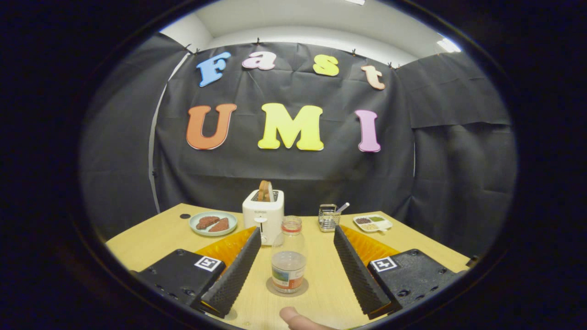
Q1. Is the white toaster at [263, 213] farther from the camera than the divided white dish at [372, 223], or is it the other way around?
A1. The divided white dish is the farther one.

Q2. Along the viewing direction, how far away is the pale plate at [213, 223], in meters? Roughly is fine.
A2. It's 0.50 m away.

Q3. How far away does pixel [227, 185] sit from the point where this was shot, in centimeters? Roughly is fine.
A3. 72 cm.

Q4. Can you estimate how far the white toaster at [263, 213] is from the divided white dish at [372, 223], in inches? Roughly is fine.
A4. About 17 in apart.

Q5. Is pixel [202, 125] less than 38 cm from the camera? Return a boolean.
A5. False

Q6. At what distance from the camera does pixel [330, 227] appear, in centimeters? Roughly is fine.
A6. Approximately 51 cm.

